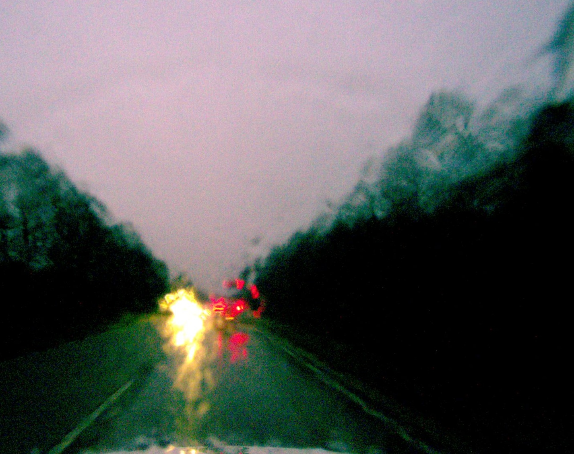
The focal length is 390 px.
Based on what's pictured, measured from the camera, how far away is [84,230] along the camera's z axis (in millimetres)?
30436

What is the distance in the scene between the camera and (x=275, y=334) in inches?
663

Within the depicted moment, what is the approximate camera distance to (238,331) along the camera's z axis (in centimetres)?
2201

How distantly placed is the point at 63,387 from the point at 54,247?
1838 cm

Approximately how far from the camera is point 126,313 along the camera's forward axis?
35.9 metres

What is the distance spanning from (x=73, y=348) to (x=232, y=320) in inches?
458

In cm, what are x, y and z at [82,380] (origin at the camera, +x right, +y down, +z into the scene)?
(-385, 284, 655)

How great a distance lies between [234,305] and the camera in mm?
22438

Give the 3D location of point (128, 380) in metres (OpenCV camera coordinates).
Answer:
(-2.93, 2.81, 6.62)

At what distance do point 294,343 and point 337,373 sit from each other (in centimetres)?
502

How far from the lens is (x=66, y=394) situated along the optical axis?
5.60m

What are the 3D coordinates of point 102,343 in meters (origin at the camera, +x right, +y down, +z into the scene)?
(-6.64, 4.08, 12.93)

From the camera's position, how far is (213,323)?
72.0 ft

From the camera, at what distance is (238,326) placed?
22.1m

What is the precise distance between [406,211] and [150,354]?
17.4m

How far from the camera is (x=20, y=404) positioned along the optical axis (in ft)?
16.2
